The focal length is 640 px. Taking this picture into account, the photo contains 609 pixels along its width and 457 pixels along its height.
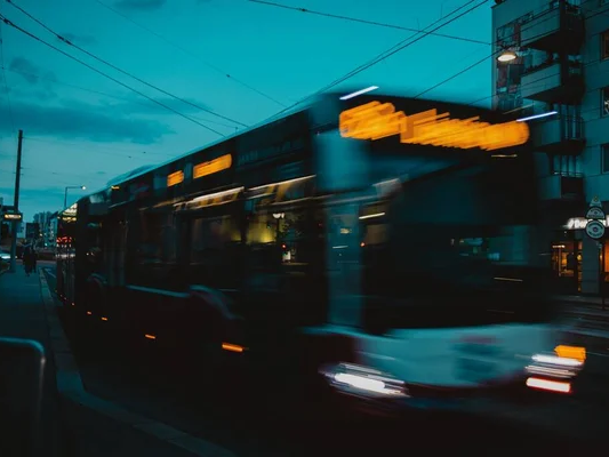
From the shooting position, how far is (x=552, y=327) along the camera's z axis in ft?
20.1

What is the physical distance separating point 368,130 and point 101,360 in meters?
6.70

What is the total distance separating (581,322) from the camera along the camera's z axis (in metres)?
16.7

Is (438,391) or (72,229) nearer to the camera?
(438,391)

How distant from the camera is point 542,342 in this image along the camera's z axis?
5.99m

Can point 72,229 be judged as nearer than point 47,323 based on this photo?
No

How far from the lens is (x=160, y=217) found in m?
9.51

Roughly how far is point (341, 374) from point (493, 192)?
2207mm

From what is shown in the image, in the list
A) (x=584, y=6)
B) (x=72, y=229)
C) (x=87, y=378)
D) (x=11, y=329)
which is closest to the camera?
(x=87, y=378)

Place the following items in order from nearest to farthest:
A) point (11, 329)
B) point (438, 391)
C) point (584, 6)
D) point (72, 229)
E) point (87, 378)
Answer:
point (438, 391), point (87, 378), point (11, 329), point (72, 229), point (584, 6)

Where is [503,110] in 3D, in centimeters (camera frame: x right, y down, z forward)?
(203, -121, 658)

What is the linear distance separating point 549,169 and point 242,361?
25.6 metres

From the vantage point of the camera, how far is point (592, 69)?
2856 centimetres

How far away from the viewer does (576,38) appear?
2923cm

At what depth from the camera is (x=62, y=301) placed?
1938cm

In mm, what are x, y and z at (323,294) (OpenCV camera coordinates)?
(173, 585, 5716)

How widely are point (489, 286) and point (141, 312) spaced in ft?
20.3

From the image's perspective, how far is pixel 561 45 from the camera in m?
29.6

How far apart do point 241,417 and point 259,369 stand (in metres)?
0.58

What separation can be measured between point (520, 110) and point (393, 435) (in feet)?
11.6

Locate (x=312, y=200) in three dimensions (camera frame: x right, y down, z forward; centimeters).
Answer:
(7, -25, 584)

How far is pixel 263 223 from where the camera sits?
22.0 ft

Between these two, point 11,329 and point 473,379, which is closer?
point 473,379
